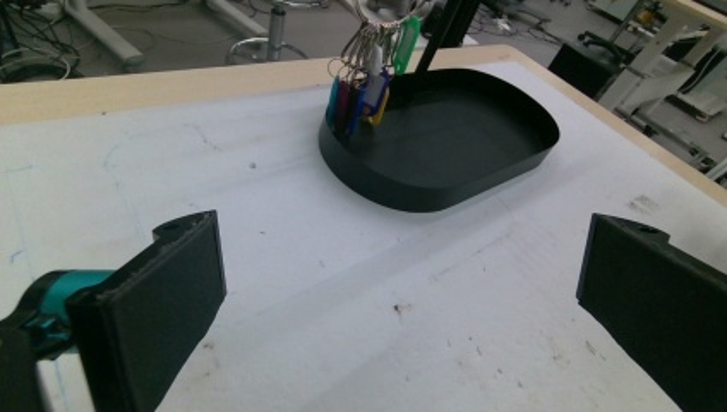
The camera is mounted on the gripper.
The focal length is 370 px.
**please estimate depth for the tray located at 429,194
Measure in centimetres.**
29.3 cm

**For this image, determine the depth of the spot at pixel 532,105. Measure in centimetres.**
45.5 cm

**Determine whether the spot at pixel 684,172 is positioned at a distance of less than 42 cm from the camera. Reply YES or NO.**
NO

**From the camera, how far is the spot at pixel 191,139 in centimetres?**
29.4 cm

**depth from camera for the spot at pixel 522,26
Measure in centimetres.**
306.8 cm

**checking depth order, the spot at pixel 69,19 or the spot at pixel 371,35 nearer the camera?**
the spot at pixel 371,35

**What distance separates the spot at pixel 595,117 from the camera in centimetres?**
55.4 cm

